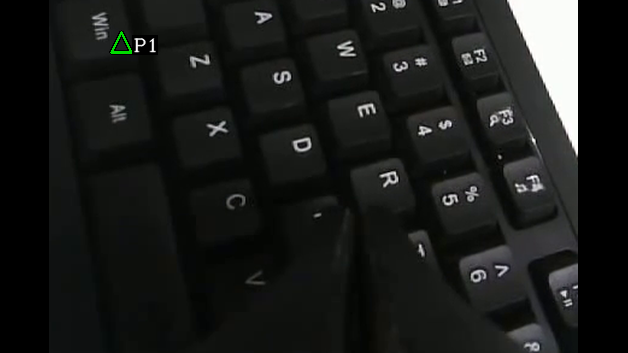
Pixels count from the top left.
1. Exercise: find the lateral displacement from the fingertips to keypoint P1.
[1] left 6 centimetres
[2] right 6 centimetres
1
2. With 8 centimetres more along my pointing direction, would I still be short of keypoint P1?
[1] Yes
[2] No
2
